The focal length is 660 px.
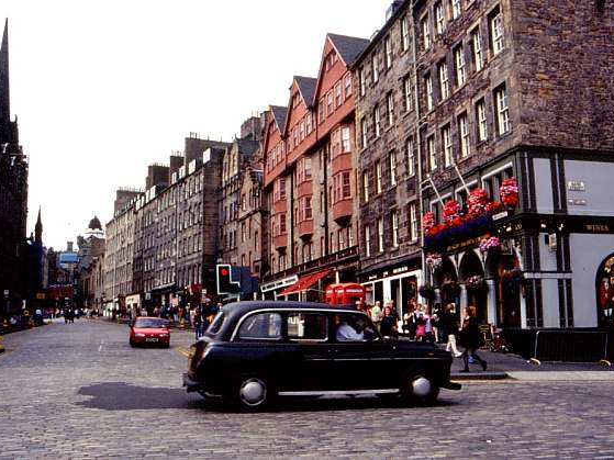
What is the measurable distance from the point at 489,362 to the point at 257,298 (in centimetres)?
3868

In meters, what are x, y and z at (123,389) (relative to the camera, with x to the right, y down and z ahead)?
(-3.72, 3.23, 13.32)

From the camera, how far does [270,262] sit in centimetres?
5596

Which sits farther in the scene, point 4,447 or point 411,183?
point 411,183

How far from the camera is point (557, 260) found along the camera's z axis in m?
22.3

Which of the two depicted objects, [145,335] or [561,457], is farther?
[145,335]

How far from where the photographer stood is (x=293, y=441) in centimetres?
769

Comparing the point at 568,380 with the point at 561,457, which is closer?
the point at 561,457

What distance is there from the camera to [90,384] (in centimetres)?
1406

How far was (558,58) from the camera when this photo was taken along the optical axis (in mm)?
23915

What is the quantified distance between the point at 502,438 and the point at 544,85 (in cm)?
1849

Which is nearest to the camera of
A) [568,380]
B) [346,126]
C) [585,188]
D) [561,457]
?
[561,457]

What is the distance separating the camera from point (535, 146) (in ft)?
74.7

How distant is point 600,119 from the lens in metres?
24.1

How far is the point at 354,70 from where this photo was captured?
4023 centimetres

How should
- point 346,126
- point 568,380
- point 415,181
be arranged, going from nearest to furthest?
point 568,380 < point 415,181 < point 346,126

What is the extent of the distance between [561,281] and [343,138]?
21.3 meters

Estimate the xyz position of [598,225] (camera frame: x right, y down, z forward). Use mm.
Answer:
(10215, -155, 22940)

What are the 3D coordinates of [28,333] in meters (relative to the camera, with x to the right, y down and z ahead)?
(-18.78, 6.95, 44.24)

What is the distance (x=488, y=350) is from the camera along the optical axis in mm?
23275

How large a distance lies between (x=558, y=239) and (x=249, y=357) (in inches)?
611

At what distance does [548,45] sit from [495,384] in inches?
577

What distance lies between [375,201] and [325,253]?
8.66 meters
